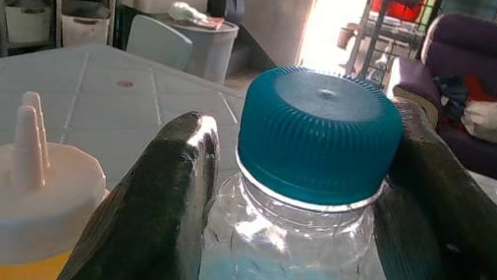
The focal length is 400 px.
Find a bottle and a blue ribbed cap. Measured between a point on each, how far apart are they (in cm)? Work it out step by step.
Bottle: at (313, 163), depth ≈ 6.9 cm
Blue ribbed cap: at (320, 134), depth ≈ 6.8 cm
Offset in the image plane ≈ 0.5 cm
Depth offset = 6.9 - 6.8 = 0.1 cm
Total distance = sqrt(offset in the image plane^2 + depth offset^2) = sqrt(0.5^2 + 0.1^2) = 0.5 cm
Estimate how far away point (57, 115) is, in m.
0.47
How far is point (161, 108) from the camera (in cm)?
54.7
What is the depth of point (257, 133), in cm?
7.5
